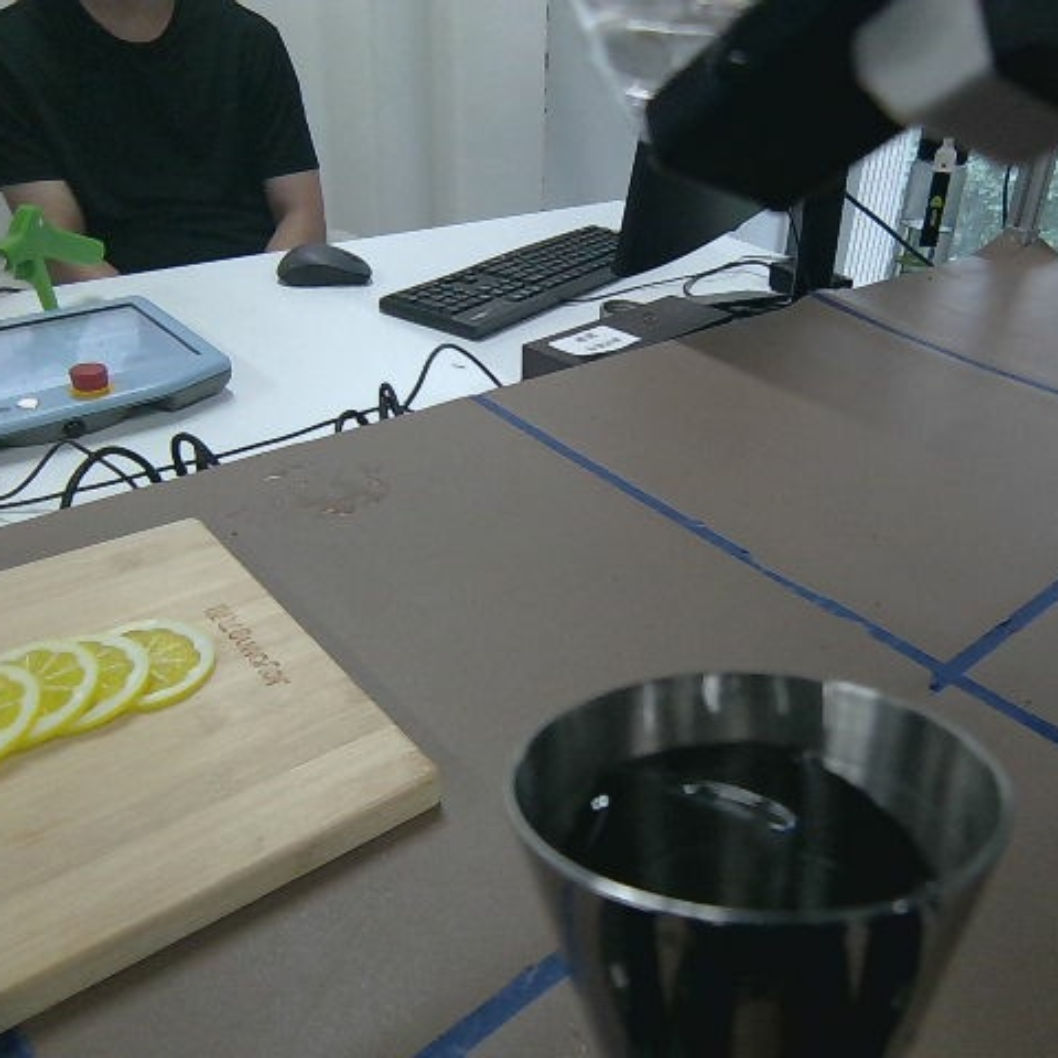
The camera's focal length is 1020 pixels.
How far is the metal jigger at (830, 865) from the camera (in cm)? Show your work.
Physical size ≈ 4.2 cm
Endpoints: (536, 865), (995, 865)
Size in the image = 995 − 536 = 459 px
Depth = focal length × physical size ÷ size in the image = 1020 × 4.2 ÷ 459 = 9.3 cm
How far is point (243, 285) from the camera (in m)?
1.194
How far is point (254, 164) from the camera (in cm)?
156.4
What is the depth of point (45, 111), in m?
1.410
